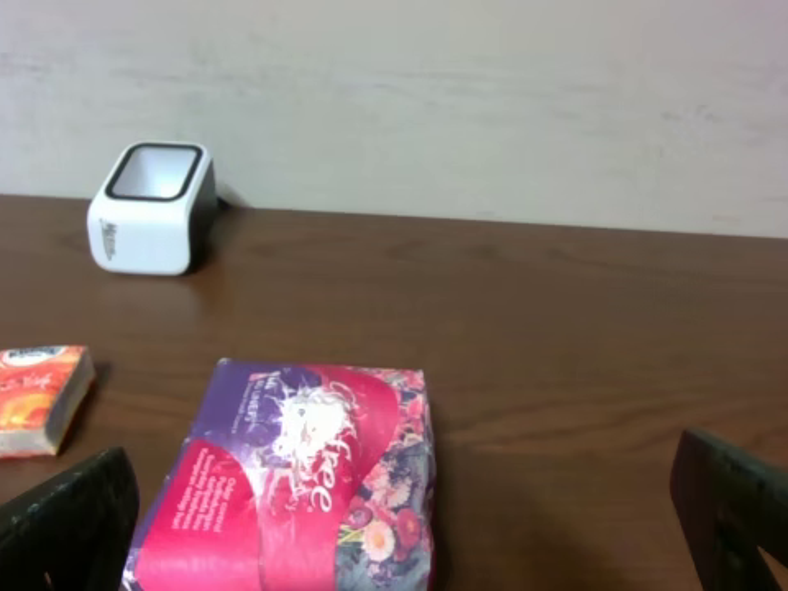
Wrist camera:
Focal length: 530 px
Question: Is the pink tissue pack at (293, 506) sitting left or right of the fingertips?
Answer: left

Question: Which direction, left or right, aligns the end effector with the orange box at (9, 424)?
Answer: left

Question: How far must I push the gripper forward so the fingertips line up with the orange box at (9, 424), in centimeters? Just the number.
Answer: 15.1

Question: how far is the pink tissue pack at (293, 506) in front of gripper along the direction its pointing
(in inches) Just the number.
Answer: 3.4

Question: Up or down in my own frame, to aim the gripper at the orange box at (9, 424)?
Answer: down

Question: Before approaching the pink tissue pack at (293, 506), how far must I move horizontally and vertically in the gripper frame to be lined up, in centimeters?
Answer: left 4.0, down 9.5

